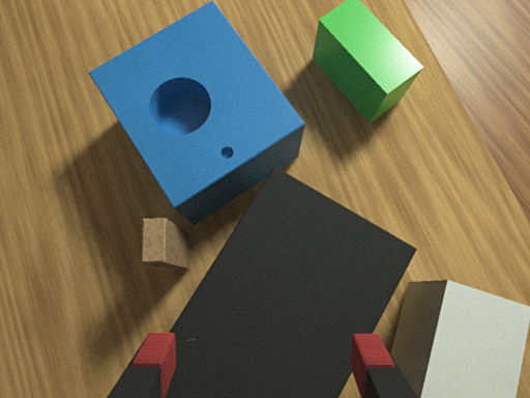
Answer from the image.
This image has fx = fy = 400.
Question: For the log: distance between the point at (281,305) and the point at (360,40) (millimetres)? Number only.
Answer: 140

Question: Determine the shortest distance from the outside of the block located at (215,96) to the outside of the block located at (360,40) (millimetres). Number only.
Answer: 44

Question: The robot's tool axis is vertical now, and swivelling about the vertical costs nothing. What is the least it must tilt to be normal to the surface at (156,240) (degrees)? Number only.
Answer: 0

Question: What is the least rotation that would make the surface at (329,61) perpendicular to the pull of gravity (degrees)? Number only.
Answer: 90

